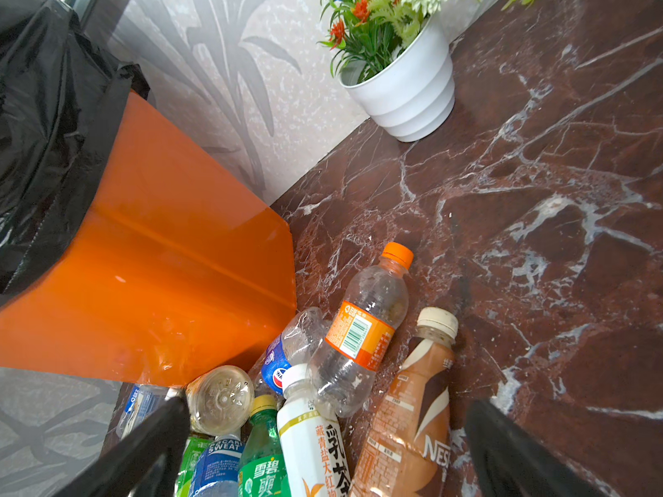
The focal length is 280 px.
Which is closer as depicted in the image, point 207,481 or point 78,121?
point 78,121

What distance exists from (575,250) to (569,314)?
49mm

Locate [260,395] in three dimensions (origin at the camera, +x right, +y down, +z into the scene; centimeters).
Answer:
(-8.3, 16.0, 32.2)

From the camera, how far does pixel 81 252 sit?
21.7 centimetres

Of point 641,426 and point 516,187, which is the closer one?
point 641,426

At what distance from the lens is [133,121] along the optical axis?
12.13 inches

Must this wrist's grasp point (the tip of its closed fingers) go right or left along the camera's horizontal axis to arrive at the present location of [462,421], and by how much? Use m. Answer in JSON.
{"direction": "right", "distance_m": 0.107}

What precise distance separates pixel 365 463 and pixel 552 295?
18.5 cm

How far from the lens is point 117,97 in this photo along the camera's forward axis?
290 mm

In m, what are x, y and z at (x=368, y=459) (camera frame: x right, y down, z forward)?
(0.026, 0.139, 0.197)

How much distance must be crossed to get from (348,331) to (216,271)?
16.0 cm

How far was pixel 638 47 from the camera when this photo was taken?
265 millimetres

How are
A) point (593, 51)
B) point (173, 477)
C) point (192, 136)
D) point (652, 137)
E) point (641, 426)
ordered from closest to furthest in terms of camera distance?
point (173, 477)
point (641, 426)
point (652, 137)
point (593, 51)
point (192, 136)

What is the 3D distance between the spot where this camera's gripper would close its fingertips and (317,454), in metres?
0.176

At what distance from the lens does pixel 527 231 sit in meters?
0.255

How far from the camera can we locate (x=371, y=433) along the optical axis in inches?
8.14

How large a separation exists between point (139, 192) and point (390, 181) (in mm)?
302

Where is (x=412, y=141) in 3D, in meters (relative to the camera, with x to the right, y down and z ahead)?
(0.113, -0.142, 0.398)

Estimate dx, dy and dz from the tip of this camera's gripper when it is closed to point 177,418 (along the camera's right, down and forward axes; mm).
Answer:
(-44, -2, -9)

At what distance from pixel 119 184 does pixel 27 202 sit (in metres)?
0.071

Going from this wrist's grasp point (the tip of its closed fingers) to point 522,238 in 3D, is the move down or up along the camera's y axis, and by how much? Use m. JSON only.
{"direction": "up", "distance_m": 0.059}

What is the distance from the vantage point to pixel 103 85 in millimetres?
291

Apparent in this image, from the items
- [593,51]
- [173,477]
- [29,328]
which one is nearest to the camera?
[173,477]

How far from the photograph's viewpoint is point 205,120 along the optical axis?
0.503 m

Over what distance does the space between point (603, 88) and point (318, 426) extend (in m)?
0.390

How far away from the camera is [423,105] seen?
347 millimetres
